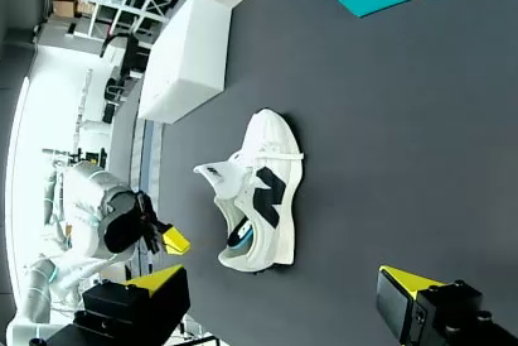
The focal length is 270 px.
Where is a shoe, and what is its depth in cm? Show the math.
Location: (255, 184)
Edge pixels: (215, 204), (300, 180)
Apparent size = √((300 - 215)² + (204 - 180)²) = 88 px
Physical size ≈ 15.0 cm
Distance = focal length × physical size / apparent size = 270 × 15.0 / 88 = 46.0 cm
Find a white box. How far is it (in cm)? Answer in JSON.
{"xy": [184, 75], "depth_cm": 59.1}
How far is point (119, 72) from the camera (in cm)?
307.9
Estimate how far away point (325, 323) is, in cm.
39.4
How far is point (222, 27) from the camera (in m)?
0.68
